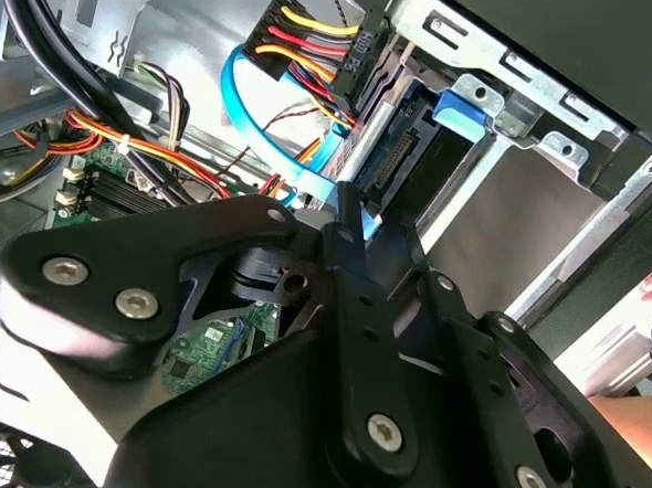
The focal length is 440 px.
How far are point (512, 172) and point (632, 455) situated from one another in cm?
18.6

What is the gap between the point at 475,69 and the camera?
132mm

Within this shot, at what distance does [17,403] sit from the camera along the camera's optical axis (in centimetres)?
7.3

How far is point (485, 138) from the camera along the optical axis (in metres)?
0.147

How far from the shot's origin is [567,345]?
0.527ft

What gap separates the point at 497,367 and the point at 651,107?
0.089 m

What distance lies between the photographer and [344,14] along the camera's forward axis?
10.23 inches

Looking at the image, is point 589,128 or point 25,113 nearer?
point 589,128

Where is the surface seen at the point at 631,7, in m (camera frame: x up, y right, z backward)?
(0.060, 0.077, -0.108)

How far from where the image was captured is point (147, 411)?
6.5 centimetres

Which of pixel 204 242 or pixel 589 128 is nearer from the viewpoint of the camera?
pixel 204 242

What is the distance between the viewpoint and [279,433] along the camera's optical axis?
6.6 centimetres

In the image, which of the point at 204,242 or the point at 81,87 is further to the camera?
the point at 81,87

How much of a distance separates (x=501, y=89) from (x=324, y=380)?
0.350 feet

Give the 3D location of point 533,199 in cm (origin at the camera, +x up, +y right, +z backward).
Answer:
(2.2, 10.3, -21.4)

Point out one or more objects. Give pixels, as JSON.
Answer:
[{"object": "light blue data cable", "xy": [244, 119]}]

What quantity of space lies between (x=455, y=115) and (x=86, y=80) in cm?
15.9

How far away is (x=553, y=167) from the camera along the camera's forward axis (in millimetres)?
210
